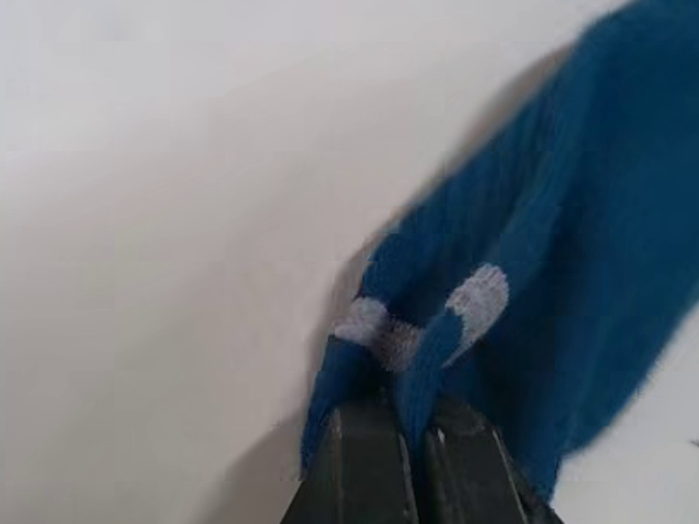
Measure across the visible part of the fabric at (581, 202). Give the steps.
Actual size ≈ 4.9 cm
Endpoints: (505, 126), (688, 308)
Apparent size = sqrt((688 - 505)^2 + (308 - 126)^2) = 258 px
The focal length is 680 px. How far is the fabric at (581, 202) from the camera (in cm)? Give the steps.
Depth = focal length * actual size / apparent size = 680 * 4.9 / 258 = 12.9 cm
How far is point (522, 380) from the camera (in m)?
0.105
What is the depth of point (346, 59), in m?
0.120
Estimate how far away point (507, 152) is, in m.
0.120
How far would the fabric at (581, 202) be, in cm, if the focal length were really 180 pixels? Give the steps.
Depth = focal length * actual size / apparent size = 180 * 4.9 / 258 = 3.4 cm
